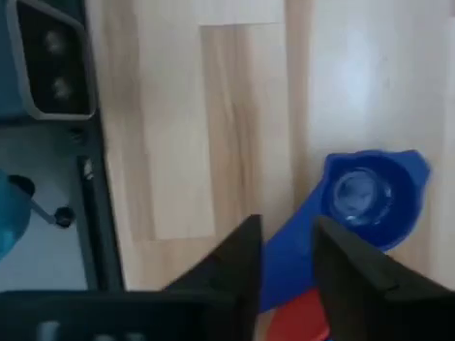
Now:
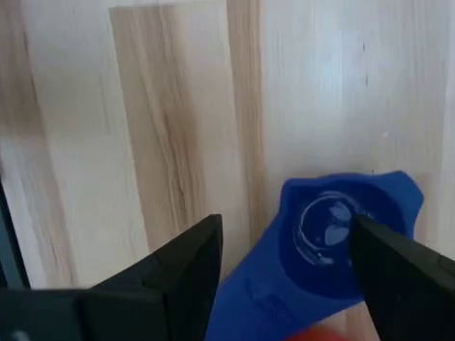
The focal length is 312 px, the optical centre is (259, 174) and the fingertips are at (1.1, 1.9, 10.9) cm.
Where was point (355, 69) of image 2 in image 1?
[378, 76]
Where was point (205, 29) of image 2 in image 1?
[268, 42]
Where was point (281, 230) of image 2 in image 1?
[322, 195]
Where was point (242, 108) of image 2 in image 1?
[293, 102]
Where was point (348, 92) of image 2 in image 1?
[372, 91]
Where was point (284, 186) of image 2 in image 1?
[326, 159]
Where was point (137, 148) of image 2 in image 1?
[212, 131]
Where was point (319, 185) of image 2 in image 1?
[354, 158]
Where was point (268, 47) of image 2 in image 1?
[315, 57]
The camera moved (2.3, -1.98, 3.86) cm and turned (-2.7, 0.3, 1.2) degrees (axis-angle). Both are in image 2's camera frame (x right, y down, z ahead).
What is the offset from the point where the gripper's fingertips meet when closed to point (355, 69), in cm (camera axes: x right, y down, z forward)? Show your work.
Same point in image 1: (378, 76)
Lens distortion: small
Corrected for the turn = (378, 76) rotated by (2.7, -0.3, -1.2) degrees = (376, 57)
Shift in x = 376 - 355 = 21 px
Pixels from centre = 376 - 259 = 117 px
Depth = (focal length × move right - pixels from centre × move ahead) / shift = (312 × 2.3 - 117 × 3.86) / 21 = (717.6 - 451.62) / 21 = 265.98 / 21 = 12.7 cm
Right of the camera = (x - centre x) × depth / focal length = (355 - 259) × 12.7 / 312 = 3.9 cm
Down from the camera = (y - centre y) × depth / focal length = (69 - 174) × 12.7 / 312 = -4.3 cm
From the fingertips = (right, down, depth) - fingertips = (3.9, -4.3, 12.7) - (1.1, 1.9, 10.9) = (2.8, -6.2, 1.8) cm
Would closing now pinch that exact spot? no
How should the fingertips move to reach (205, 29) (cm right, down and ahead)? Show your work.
Same point in image 1: (268, 42)
Lens distortion: small
Corrected for the turn = (268, 42) rotated by (2.7, -0.3, -1.2) degrees = (264, 24)
Shift in x = 264 - 205 = 59 px
Pixels from centre = 264 - 259 = 5 px
Depth = (focal length × move right - pixels from centre × move ahead) / shift = (312 × 2.3 - 5 × 3.86) / 59 = (717.6 - 19.3) / 59 = 698.3 / 59 = 11.8 cm
Right of the camera = (x - centre x) × depth / focal length = (205 - 259) × 11.8 / 312 = -2.0 cm
Down from the camera = (y - centre y) × depth / focal length = (29 - 174) × 11.8 / 312 = -5.5 cm
From the fingertips = (right, down, depth) - fingertips = (-2.0, -5.5, 11.8) - (1.1, 1.9, 10.9) = (-3.1, -7.4, 0.9) cm
Would closing now pinch that exact spot? no
